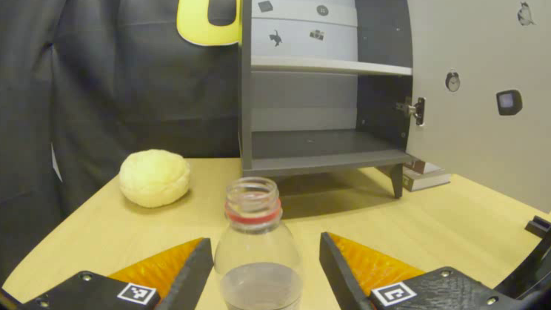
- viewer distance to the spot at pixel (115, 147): 73.4 cm
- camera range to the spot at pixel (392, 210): 48.4 cm
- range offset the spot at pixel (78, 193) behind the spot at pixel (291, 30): 12.8 cm
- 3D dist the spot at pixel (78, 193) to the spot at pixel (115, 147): 31.5 cm
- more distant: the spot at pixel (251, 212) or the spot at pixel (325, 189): the spot at pixel (325, 189)
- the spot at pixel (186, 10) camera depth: 62.6 cm
